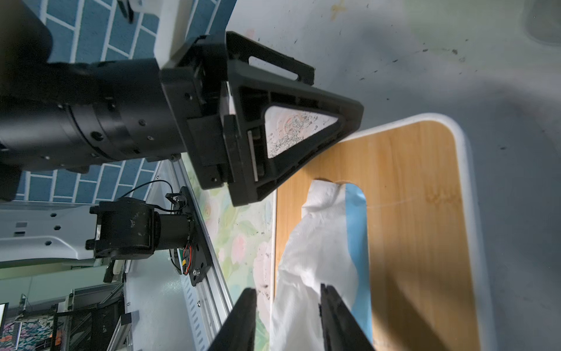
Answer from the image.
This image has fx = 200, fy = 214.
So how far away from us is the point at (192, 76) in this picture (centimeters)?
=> roughly 8.7 cm
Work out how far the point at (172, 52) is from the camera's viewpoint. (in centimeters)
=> roughly 8.9 cm
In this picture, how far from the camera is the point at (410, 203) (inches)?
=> roughly 3.9 in
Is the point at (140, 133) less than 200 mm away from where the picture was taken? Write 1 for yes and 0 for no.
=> 1
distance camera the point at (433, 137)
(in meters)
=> roughly 0.096 m
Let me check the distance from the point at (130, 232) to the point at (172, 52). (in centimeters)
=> roughly 31.0 cm
